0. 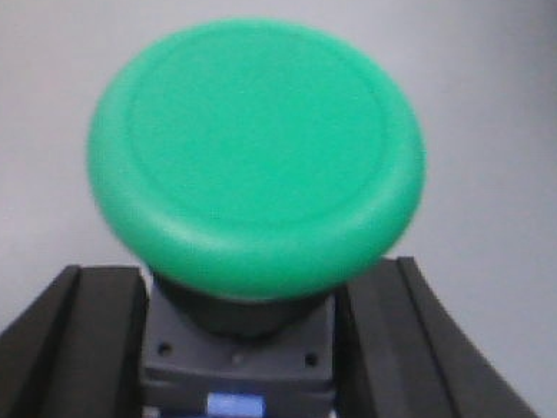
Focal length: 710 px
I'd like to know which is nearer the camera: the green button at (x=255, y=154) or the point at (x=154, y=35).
The green button at (x=255, y=154), it seems.

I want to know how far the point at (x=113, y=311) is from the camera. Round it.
The depth is 0.10 m.

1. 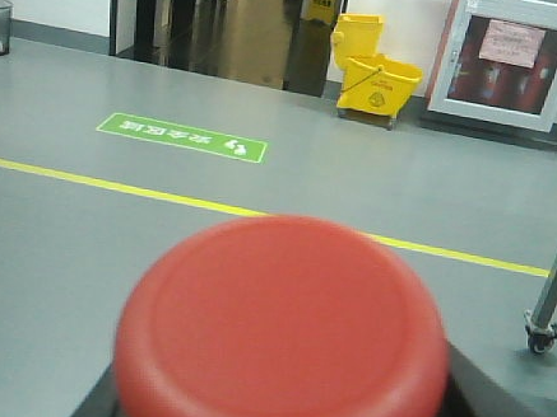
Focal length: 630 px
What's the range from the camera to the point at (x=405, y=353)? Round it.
Maybe 0.07 m.

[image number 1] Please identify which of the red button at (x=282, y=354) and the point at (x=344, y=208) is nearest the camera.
The red button at (x=282, y=354) is closest.

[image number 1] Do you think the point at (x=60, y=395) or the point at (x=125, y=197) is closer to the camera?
I'd say the point at (x=60, y=395).

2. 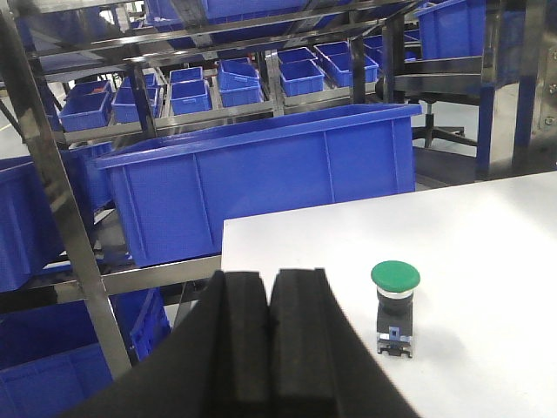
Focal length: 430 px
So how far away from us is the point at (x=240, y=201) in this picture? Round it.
It's roughly 0.63 m from the lens.

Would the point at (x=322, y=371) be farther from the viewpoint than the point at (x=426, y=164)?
No.

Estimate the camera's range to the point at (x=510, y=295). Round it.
That's 0.39 m.

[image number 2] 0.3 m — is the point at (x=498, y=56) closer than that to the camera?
No.

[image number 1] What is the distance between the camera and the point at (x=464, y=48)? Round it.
Depth: 3.37 m.

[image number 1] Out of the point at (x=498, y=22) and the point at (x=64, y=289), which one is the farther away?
The point at (x=498, y=22) is farther.

